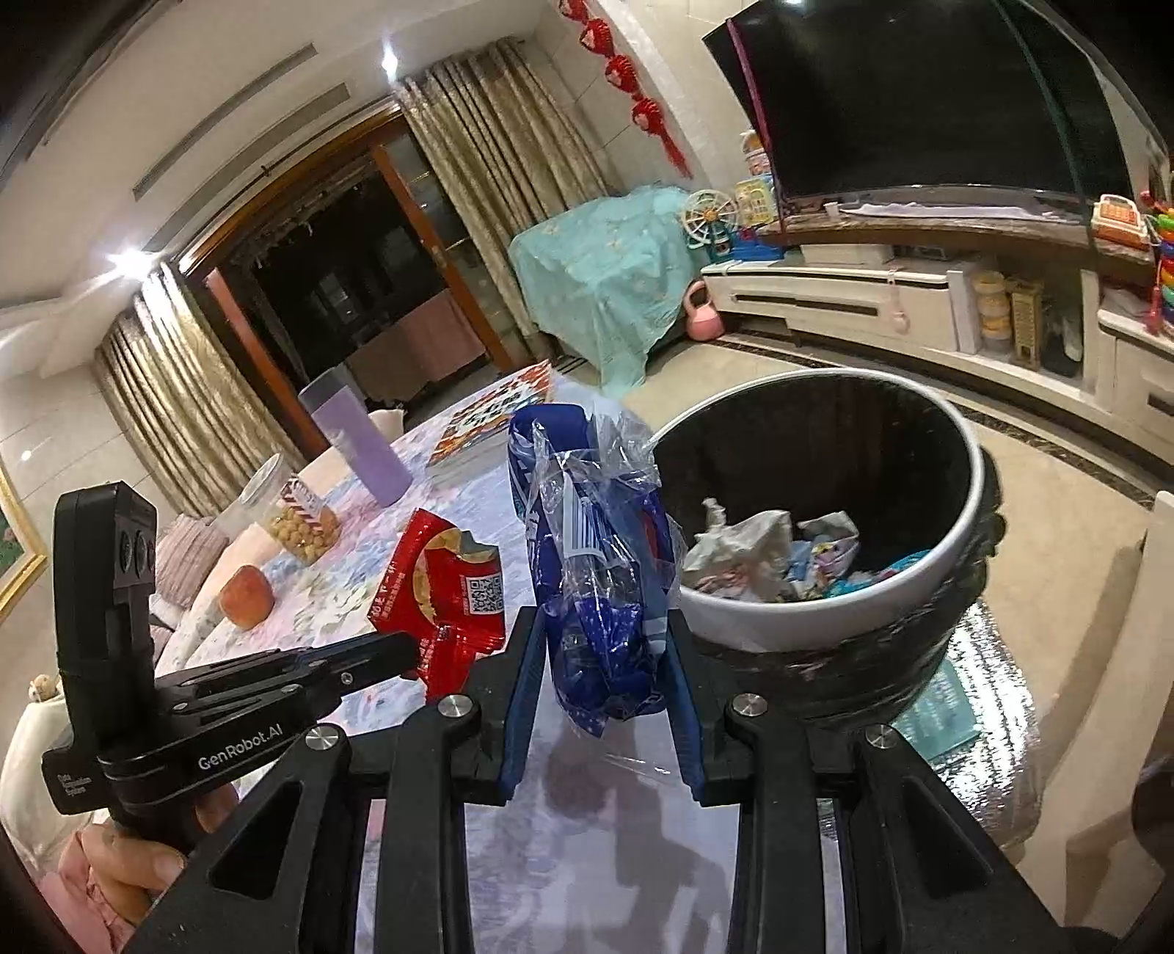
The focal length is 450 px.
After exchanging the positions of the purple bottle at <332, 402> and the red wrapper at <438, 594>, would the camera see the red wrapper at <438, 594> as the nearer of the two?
no
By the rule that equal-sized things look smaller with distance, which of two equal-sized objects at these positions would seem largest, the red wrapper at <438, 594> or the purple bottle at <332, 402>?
the red wrapper
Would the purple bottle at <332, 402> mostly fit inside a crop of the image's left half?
yes
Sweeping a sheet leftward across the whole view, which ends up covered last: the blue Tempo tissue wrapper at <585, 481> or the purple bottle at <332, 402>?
the purple bottle
